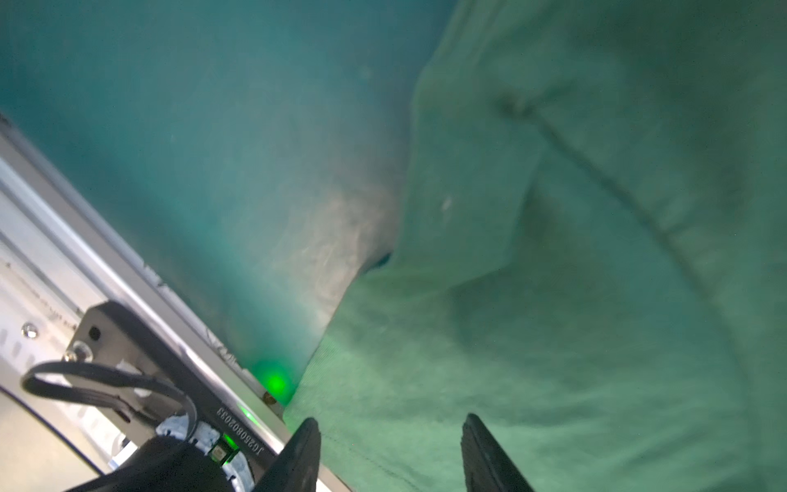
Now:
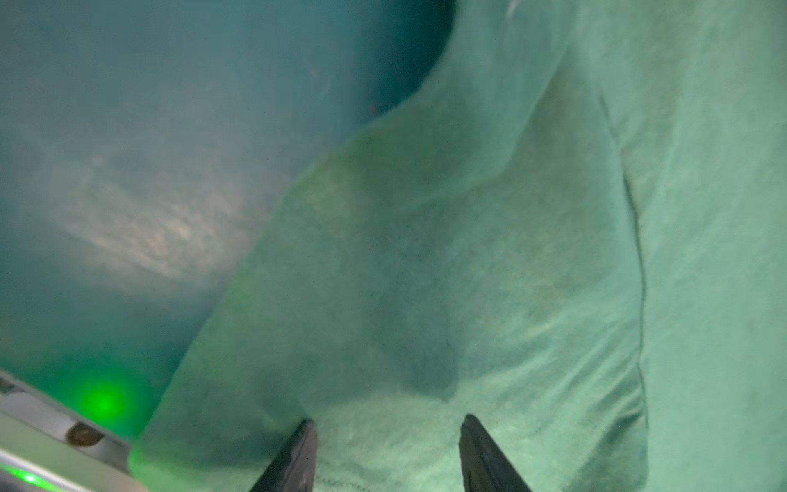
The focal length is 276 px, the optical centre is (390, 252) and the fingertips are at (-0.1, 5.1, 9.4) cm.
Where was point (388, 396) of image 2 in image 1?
[426, 423]
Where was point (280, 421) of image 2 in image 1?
[356, 419]
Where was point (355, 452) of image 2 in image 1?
[406, 457]
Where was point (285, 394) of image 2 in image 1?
[356, 406]
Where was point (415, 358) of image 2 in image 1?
[447, 399]
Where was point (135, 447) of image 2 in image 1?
[285, 410]
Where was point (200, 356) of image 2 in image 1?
[312, 372]
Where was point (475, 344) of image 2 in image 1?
[504, 398]
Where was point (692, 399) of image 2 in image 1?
out of view
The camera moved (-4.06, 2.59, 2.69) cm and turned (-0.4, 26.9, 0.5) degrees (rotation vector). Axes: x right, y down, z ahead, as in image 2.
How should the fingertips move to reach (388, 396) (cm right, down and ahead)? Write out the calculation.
Match in image 1: (426, 423)
Lens distortion: small
Corrected for the turn = (426, 423) rotated by (0.4, -26.9, -0.5) degrees = (294, 429)
Parallax in x = 294 - 388 = -94 px
Pixels from centre = 294 - 390 = -96 px
Depth = (focal length · move right - pixels from centre · move ahead) / parallax = (276 · (-4.06) - (-96) · 2.69) / (-94) = (-1120.56 - (-258.24)) / (-94) = -862.32 / (-94) = 9.2 cm
Right of the camera ≈ -0.1 cm
Down from the camera ≈ 4.5 cm
Offset = (right, down, depth) - fingertips = (-0.1, 4.5, 9.2) - (-0.1, 5.1, 9.4) = (0.0, -0.6, -0.2) cm
Would closing now pinch that exact spot? yes
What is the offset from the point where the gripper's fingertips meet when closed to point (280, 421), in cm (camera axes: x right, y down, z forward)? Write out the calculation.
Match in image 1: (356, 419)
Lens distortion: small
Corrected for the turn = (356, 419) rotated by (0.4, -26.9, -0.5) degrees = (207, 449)
Parallax in x = 207 - 280 = -73 px
Pixels from centre = 207 - 390 = -183 px
Depth = (focal length · move right - pixels from centre · move ahead) / parallax = (276 · (-4.06) - (-183) · 2.69) / (-73) = (-1120.56 - (-492.27)) / (-73) = -628.29 / (-73) = 8.6 cm
Right of the camera ≈ -3.4 cm
Down from the camera ≈ 4.9 cm
Offset = (right, down, depth) - fingertips = (-3.4, 4.9, 8.6) - (-0.1, 5.1, 9.4) = (-3.3, -0.2, -0.8) cm
Would closing now pinch that exact spot? maybe
